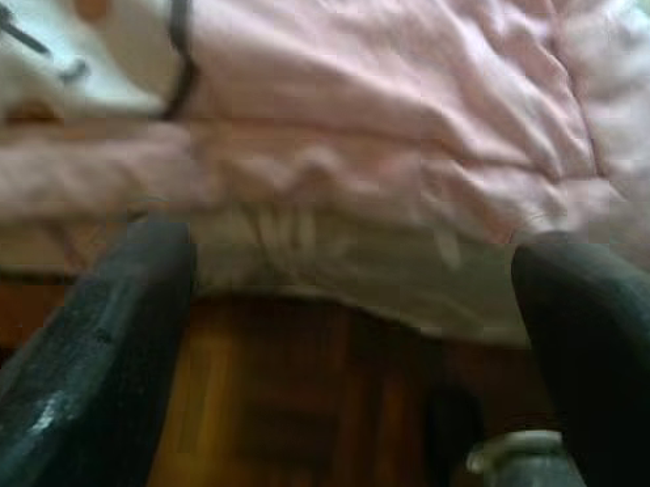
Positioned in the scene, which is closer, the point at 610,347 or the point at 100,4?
the point at 610,347

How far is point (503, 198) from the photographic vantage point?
0.259m

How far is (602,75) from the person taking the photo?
25.6 cm

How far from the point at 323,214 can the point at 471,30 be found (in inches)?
4.70

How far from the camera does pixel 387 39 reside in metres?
0.257

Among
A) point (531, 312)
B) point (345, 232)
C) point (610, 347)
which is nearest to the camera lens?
point (610, 347)

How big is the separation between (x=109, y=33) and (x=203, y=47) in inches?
1.77

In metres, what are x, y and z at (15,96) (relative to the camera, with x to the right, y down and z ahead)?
(-0.146, -0.070, 0.244)

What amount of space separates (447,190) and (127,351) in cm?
21.8

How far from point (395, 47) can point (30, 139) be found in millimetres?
184

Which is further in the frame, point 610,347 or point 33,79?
point 33,79

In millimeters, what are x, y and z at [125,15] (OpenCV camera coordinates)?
(-92, -105, 237)

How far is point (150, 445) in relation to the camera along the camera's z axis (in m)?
0.075

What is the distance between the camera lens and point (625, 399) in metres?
0.068

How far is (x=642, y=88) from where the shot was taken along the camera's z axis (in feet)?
0.830

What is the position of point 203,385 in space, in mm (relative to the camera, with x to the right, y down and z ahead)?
(-161, 188, 705)

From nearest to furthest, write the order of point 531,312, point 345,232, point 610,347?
1. point 610,347
2. point 531,312
3. point 345,232

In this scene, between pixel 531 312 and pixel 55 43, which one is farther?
pixel 55 43

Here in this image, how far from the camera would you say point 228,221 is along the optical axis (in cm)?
29.0

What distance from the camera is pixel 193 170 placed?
26.4 centimetres

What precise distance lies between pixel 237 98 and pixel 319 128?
42 mm

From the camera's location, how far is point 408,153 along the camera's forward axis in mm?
258
